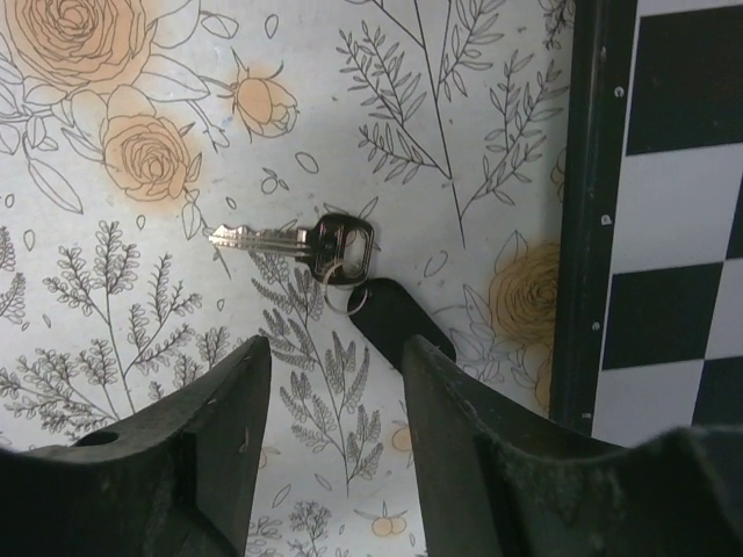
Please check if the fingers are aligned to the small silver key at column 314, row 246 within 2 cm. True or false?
True
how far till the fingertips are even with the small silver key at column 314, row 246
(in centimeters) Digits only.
3.4
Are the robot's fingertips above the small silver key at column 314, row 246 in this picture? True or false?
False
